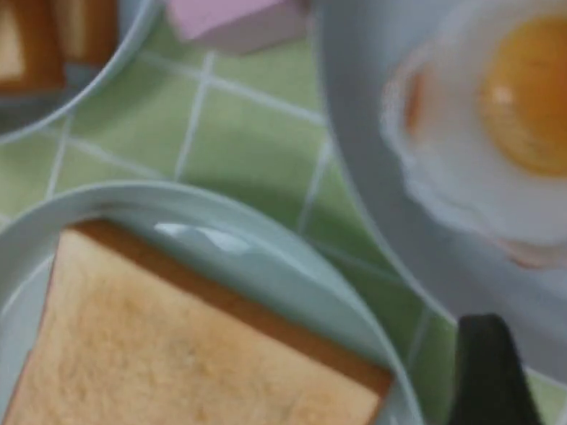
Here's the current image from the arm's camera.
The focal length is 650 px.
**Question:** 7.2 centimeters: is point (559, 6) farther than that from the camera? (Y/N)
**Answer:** Y

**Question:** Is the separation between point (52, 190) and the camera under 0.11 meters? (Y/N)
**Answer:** N

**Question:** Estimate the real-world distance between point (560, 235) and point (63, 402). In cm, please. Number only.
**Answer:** 17

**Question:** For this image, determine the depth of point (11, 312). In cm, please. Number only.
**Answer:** 26

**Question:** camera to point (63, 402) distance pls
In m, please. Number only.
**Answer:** 0.23

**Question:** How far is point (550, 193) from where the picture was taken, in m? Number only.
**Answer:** 0.18

